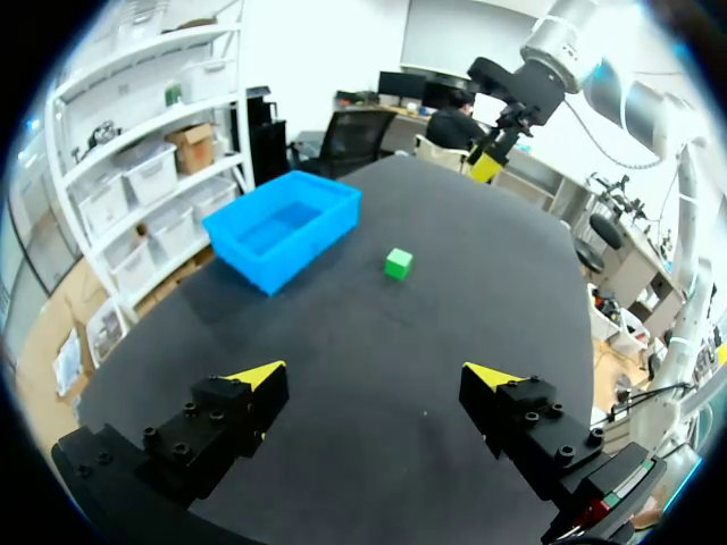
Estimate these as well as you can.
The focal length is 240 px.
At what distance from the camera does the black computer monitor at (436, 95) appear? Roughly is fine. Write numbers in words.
two hundred ten centimetres
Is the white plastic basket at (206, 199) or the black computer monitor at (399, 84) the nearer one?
the white plastic basket
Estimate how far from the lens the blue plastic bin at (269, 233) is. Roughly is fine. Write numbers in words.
forty centimetres
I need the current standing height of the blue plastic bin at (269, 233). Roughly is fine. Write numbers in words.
seven centimetres
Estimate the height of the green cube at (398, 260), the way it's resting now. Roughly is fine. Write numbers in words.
three centimetres
